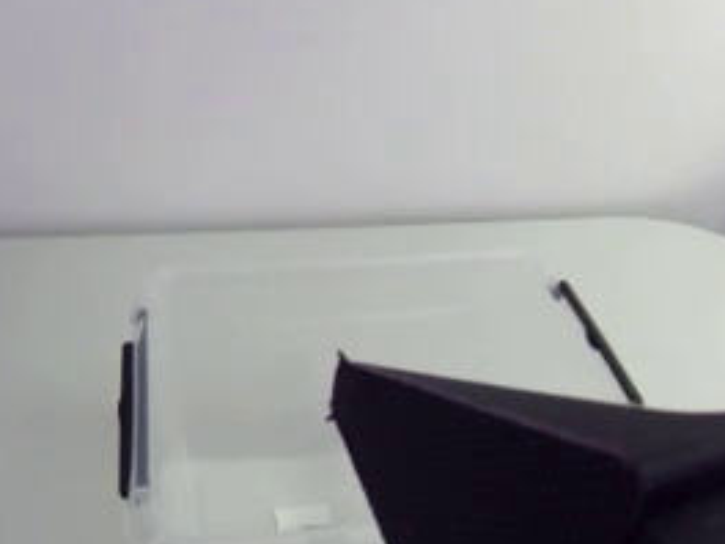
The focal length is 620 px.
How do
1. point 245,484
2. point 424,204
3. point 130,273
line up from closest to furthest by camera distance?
1. point 245,484
2. point 130,273
3. point 424,204

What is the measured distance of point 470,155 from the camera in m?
0.74

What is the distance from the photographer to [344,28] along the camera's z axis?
58.3 cm

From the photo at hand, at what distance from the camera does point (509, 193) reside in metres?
0.80

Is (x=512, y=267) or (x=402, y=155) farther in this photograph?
(x=402, y=155)

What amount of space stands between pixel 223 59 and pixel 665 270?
25.37 inches

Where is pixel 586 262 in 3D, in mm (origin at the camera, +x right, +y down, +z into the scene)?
(295, -6, 776)

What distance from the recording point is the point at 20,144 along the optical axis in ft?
1.79

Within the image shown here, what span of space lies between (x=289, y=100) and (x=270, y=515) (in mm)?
397

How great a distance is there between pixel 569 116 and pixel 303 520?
1.864 feet

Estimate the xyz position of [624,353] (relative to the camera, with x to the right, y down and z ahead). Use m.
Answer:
(0.303, 0.092, 0.658)

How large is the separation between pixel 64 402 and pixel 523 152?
59.2 cm

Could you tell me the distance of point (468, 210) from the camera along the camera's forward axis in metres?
0.79

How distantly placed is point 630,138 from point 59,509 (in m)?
0.81

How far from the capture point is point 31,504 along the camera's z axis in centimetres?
38.7

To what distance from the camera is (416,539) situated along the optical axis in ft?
0.29

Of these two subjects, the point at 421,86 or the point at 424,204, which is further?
the point at 424,204

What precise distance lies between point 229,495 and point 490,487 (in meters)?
0.41

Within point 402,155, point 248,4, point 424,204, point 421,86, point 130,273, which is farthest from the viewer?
point 424,204

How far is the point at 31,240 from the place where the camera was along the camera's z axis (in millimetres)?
611

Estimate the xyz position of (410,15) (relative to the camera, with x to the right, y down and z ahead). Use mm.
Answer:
(61, -253, 597)

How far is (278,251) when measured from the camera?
0.68 meters
